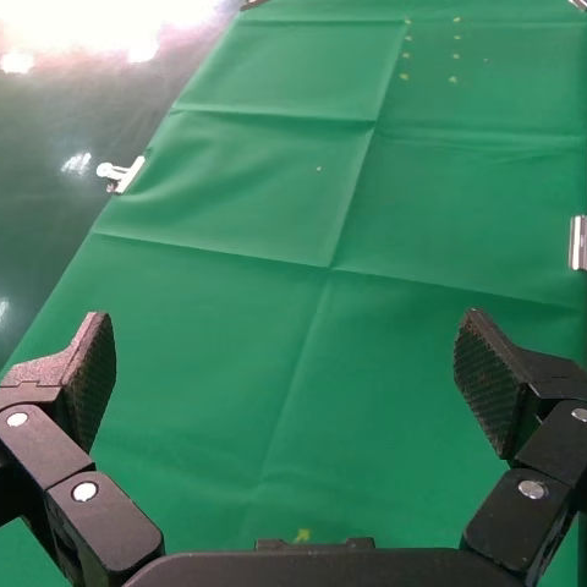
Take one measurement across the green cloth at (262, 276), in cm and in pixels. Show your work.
True span ≈ 58.9 cm
Endpoints: (62, 276), (580, 276)
Span in the image = 580 - 62 = 518 px
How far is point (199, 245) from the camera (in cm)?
65.7
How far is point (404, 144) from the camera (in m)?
0.721
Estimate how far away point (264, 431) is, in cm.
51.0
